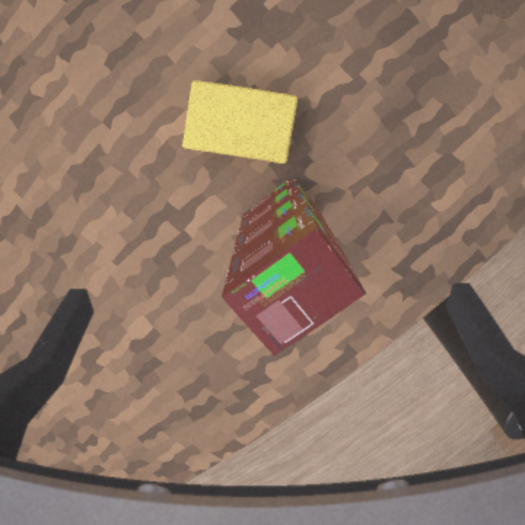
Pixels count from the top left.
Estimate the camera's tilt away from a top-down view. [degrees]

19

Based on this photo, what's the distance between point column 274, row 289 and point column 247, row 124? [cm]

21

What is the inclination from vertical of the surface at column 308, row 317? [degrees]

90

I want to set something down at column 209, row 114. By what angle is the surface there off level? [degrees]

0

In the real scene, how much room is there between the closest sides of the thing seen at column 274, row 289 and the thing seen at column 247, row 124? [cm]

2

